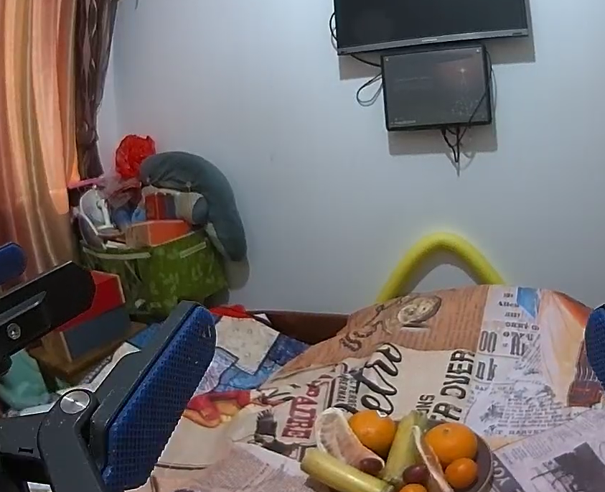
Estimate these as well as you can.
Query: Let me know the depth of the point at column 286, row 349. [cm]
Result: About 125.0 cm.
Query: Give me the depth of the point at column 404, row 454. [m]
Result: About 0.458 m.
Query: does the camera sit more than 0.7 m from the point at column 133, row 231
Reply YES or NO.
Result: YES.
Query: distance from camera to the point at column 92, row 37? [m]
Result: About 1.941 m.
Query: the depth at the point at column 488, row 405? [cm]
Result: About 59.0 cm.
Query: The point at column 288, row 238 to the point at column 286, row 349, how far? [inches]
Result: About 30.7 in.
